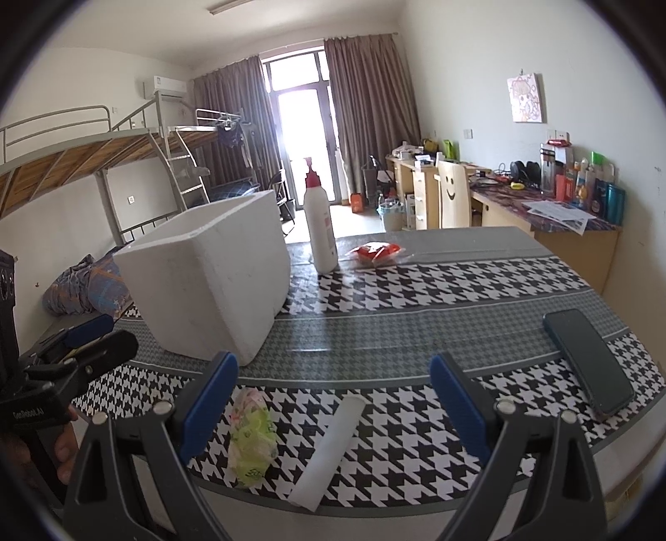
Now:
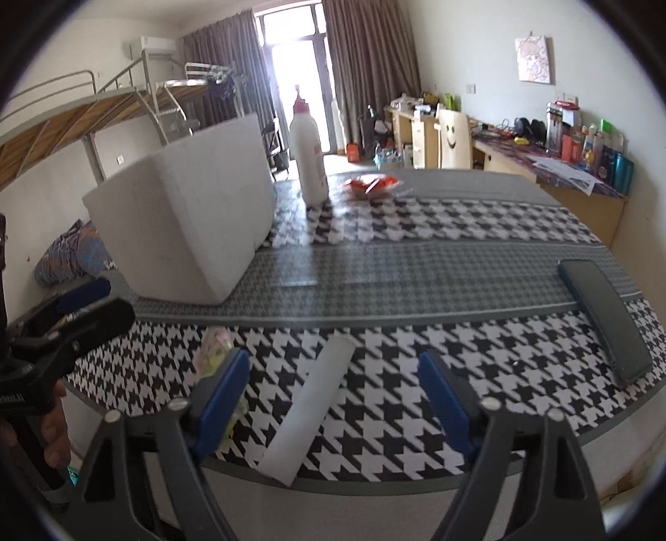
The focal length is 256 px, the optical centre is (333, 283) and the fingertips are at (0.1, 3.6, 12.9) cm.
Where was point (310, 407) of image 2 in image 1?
[329, 451]
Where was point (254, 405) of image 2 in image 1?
[283, 451]
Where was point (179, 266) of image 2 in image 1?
[211, 332]
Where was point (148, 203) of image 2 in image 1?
[185, 278]
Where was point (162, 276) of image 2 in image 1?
[193, 338]
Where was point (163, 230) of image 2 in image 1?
[198, 302]
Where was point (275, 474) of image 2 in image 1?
[302, 503]
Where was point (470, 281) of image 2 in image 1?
[462, 343]
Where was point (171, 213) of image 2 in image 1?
[207, 290]
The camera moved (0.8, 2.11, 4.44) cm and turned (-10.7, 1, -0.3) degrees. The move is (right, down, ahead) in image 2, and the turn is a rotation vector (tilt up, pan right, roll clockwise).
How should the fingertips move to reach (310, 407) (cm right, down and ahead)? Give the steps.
Match in image 1: (329, 451)
Lens distortion: too large to triangulate
Estimated depth ≈ 15.0 cm
Right of the camera ≈ -1.5 cm
Down from the camera ≈ 8.0 cm
From the fingertips = (right, down, depth) - fingertips = (-1.5, 8.0, 15.0) - (0.1, 3.6, 12.9) = (-1.6, 4.4, 2.1) cm
If I closed now, would that point be between the fingertips? no
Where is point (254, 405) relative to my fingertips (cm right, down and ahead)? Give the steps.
Match in image 1: (283, 451)
Lens distortion: large, but it has little effect on this depth
With the camera's turn undone = (283, 451) rotated by (10.7, -1, 0.3) degrees = (283, 390)
Parallax in x = 283 - 254 = 29 px
Pixels from centre = 283 - 333 = -50 px
Depth = (focal length · move right - pixels from centre · move ahead) / parallax = (256 · 0.8 - (-50) · 4.44) / 29 = (204.8 - (-222)) / 29 = 426.8 / 29 = 14.7 cm
Right of the camera ≈ -5.1 cm
Down from the camera ≈ 8.0 cm
From the fingertips = (right, down, depth) - fingertips = (-5.1, 8.0, 14.7) - (0.1, 3.6, 12.9) = (-5.2, 4.4, 1.8) cm
If I closed now, would that point be between the fingertips? no
